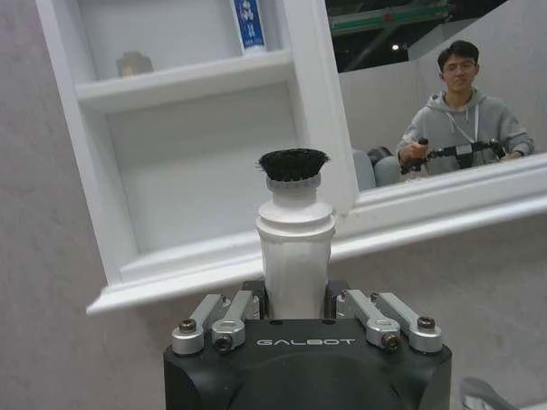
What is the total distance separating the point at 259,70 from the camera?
0.44 m

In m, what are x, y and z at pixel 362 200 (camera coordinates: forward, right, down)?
(0.446, 0.112, -0.006)

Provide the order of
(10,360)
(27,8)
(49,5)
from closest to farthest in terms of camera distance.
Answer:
(49,5), (27,8), (10,360)

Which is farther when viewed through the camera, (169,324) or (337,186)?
(169,324)

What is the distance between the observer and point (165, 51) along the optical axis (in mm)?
505

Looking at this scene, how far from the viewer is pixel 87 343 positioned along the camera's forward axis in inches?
21.27

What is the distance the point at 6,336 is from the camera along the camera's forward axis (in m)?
0.54

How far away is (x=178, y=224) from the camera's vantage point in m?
0.53

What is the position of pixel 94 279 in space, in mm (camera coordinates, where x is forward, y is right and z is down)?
(533, -269, 112)

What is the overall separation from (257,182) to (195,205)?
9.9cm

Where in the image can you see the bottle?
[294,243]

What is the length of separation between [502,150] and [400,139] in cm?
13.6

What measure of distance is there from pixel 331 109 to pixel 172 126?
0.23 metres

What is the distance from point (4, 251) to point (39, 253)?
50 millimetres

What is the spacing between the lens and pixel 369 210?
0.44 m

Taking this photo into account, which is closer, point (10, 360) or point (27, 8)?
point (27, 8)

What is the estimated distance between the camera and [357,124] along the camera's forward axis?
1.650 feet

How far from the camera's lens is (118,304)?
40.4cm
